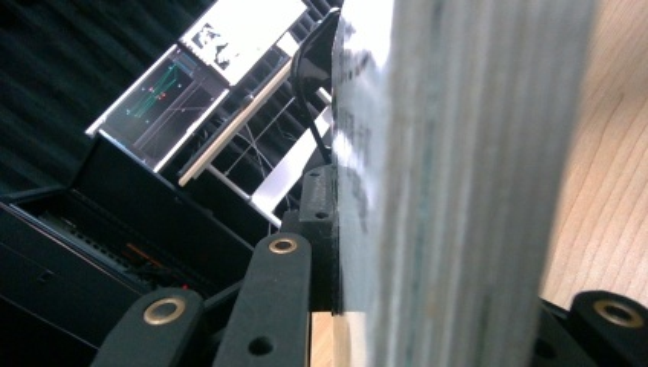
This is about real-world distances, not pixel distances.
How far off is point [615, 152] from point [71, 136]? ~2.059 m
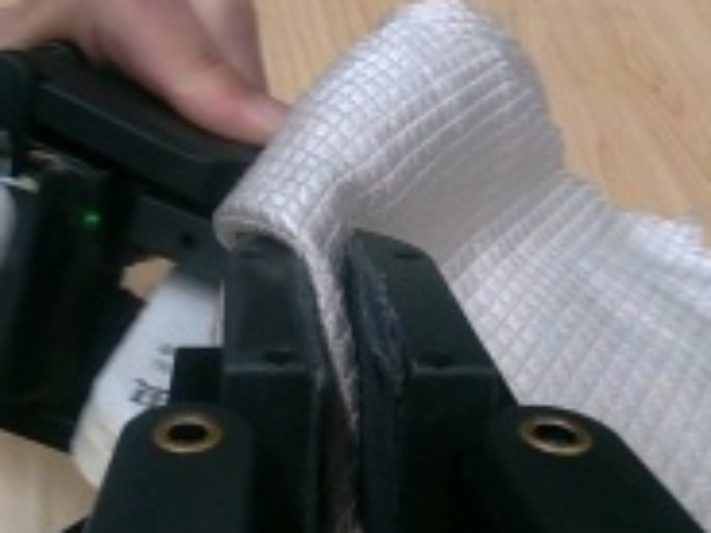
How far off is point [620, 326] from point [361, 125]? ~0.083 m
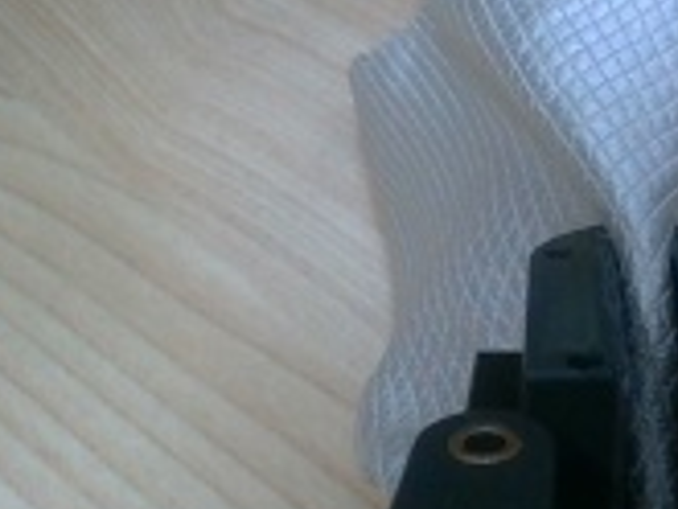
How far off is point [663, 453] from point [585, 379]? ~0.020 m
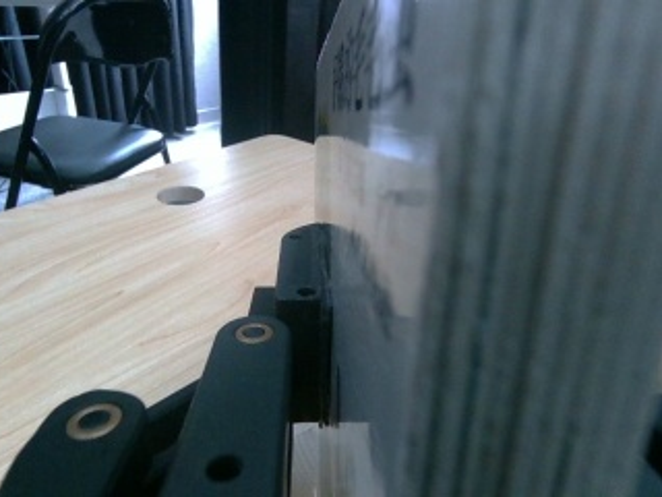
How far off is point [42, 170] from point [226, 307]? ~0.807 m
